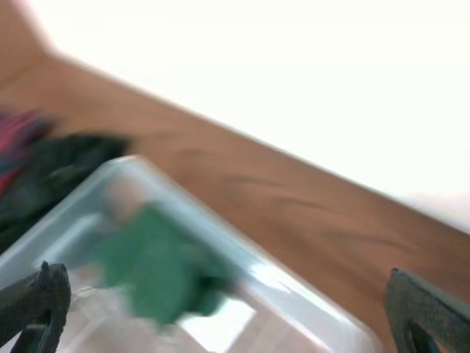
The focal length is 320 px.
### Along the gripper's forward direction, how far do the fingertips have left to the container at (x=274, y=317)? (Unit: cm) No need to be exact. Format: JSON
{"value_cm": 24}

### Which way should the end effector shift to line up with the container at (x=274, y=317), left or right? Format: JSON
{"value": "right"}

